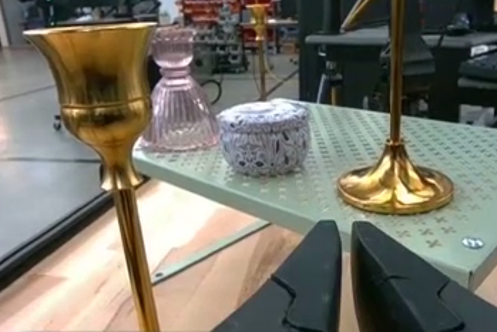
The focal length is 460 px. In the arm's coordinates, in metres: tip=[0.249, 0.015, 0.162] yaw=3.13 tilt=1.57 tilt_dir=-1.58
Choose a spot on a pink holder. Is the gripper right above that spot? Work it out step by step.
Pink holder: at (173, 100)
Spot straight below the gripper: below the image
Offset right in the image ~ -0.117 m
Offset up in the image ~ 0.265 m
Image right, in the arm's axes = (cos(yaw), sin(yaw)) = (cos(3.13), sin(3.13)) = (-1.000, 0.012)
Image up, in the arm's axes = (-sin(yaw), cos(yaw)) = (-0.012, -1.000)
Move = offset right * image right + offset up * image up = -0.117 * (-1.000, 0.012) + 0.265 * (-0.012, -1.000) = (0.114, -0.266) m
Goal = tip + move = (0.249, 0.015) + (0.114, -0.266) = (0.363, -0.251) m
Length of the move = sqrt(0.114**2 + (-0.266)**2) = 0.289 m
Lined up (within 0.02 m)? 0.289 >= 0.02, so no
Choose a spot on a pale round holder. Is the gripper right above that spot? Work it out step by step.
Pale round holder: at (267, 134)
Spot straight below the gripper: below the image
Offset right in the image ~ -0.036 m
Offset up in the image ~ 0.193 m
Image right, in the arm's axes = (cos(yaw), sin(yaw)) = (cos(3.13), sin(3.13)) = (-1.000, 0.012)
Image up, in the arm's axes = (-sin(yaw), cos(yaw)) = (-0.012, -1.000)
Move = offset right * image right + offset up * image up = -0.036 * (-1.000, 0.012) + 0.193 * (-0.012, -1.000) = (0.034, -0.193) m
Goal = tip + move = (0.249, 0.015) + (0.034, -0.193) = (0.283, -0.178) m
Length of the move = sqrt(0.034**2 + (-0.193)**2) = 0.196 m
Lined up (within 0.02 m)? 0.196 >= 0.02, so no
